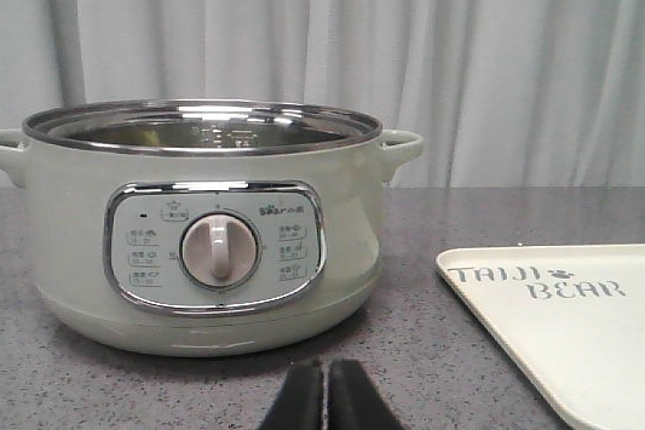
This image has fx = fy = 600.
Prompt: Which direction, left or right, aligns the end effector with the pot at [214, 235]?
Response: Left.

Prompt: Looking at the image, is the tray at [625, 332] situated on the gripper's left or right?
Response: Right.

Prompt: Moving forward 4.5 in along where it's aimed, does the hand stay short of the tray at [625, 332]? Write 1 for yes and 0 for no.
Response: 1

